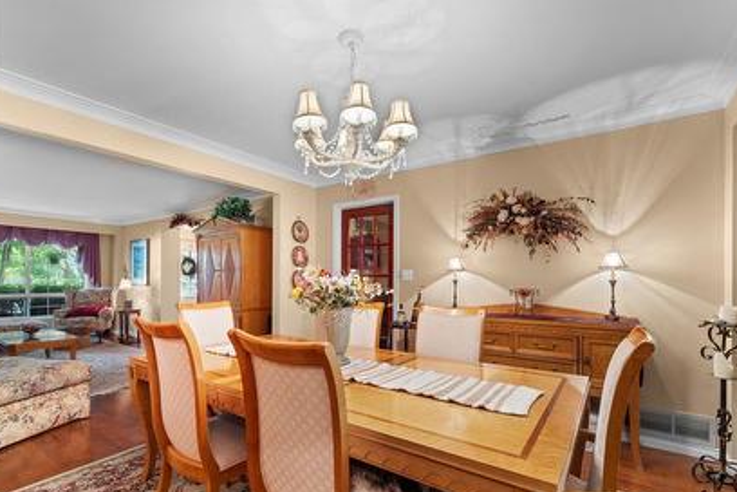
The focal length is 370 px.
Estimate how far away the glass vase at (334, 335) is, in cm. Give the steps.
Edges: (346, 307), (341, 364)
True span: about 28.8 cm
Apparent span = sqrt((346 - 341)^2 + (364 - 307)^2) = 57 px
Depth = focal length * true span / apparent span = 370 * 28.8 / 57 = 186.9 cm
